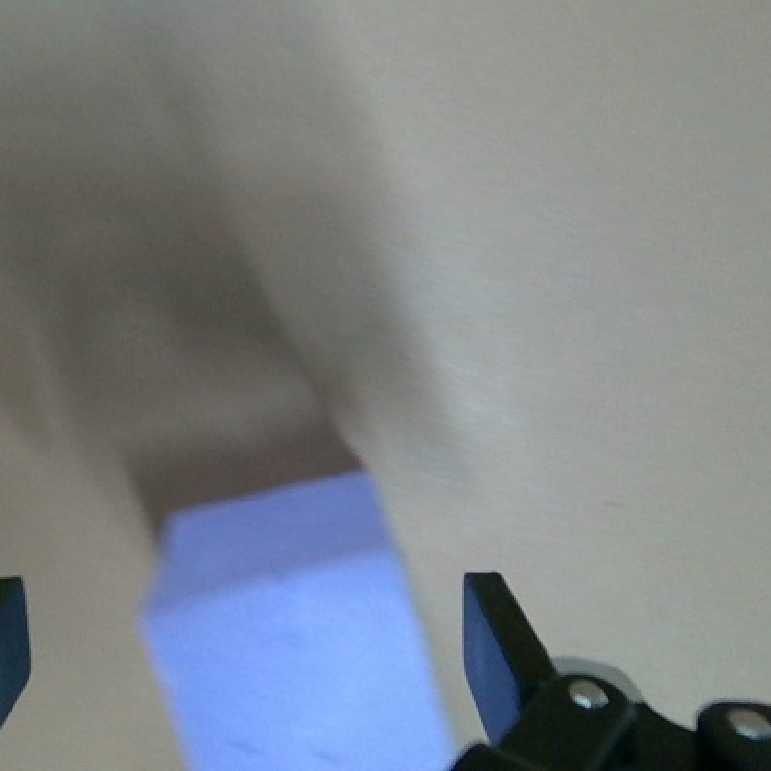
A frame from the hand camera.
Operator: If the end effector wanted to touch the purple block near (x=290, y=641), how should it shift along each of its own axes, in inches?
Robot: right 0.4 inches, down 0.4 inches, back 0.2 inches
